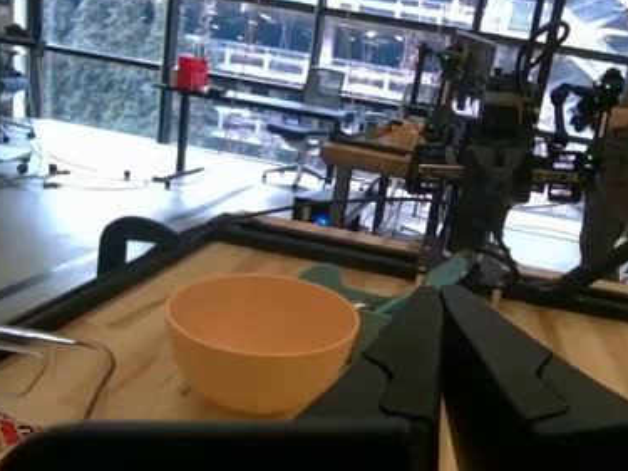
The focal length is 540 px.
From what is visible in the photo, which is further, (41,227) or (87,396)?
(41,227)

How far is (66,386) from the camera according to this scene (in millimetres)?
453

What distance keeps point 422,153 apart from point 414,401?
543 millimetres

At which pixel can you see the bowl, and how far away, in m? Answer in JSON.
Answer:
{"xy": [262, 339], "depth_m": 0.500}

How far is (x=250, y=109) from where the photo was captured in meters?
4.51

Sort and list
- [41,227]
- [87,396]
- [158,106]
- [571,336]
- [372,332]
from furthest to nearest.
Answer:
1. [158,106]
2. [41,227]
3. [571,336]
4. [372,332]
5. [87,396]

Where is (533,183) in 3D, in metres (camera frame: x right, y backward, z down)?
(0.242, -0.570, -0.057)

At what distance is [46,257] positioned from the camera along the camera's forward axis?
2.91 m

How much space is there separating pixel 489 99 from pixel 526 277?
0.31 metres

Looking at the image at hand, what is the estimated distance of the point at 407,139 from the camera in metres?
2.23

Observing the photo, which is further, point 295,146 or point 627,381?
point 295,146

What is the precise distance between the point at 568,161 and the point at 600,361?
0.748 feet

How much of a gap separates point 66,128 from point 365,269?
5142 mm

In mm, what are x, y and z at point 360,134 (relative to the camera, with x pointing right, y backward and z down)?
(204, -2297, -428)

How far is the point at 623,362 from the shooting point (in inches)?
22.65

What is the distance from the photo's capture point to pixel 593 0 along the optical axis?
4115 mm

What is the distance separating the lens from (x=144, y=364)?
49.1 cm

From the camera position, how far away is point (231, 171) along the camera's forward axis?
16.106ft
